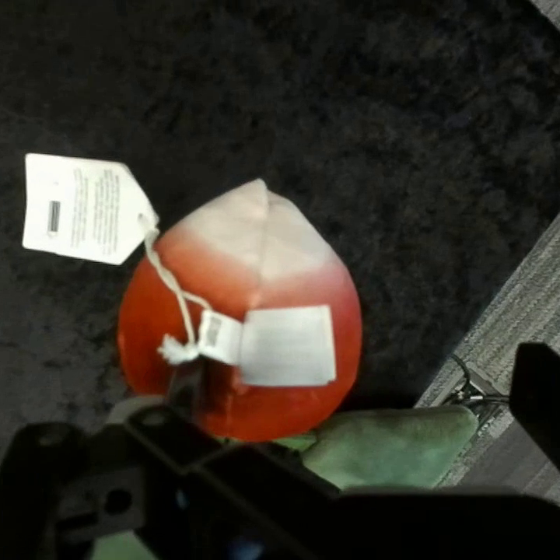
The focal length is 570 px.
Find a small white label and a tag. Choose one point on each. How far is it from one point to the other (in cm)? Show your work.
Small white label: at (218, 339), depth: about 14.3 cm
Tag: at (87, 201), depth: about 19.0 cm
Gap in the image plane: about 6.2 cm
Depth gap = 19.0 - 14.3 = 4.7 cm
Total distance = sqrt(gap in the image plane^2 + depth gap^2) = sqrt(6.2^2 + 4.7^2) = 7.8 cm
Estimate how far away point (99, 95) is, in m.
0.20
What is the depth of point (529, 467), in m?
1.41
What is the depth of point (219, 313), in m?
0.14
